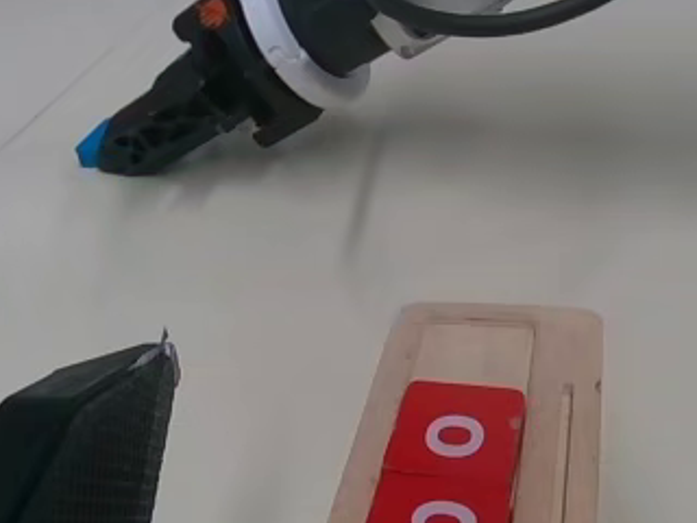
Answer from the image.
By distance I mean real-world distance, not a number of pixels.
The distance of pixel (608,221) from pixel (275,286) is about 12 centimeters.
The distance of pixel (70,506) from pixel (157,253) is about 27 centimeters.
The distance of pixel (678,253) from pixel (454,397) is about 15 centimeters.
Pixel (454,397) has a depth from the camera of 18 centimeters.
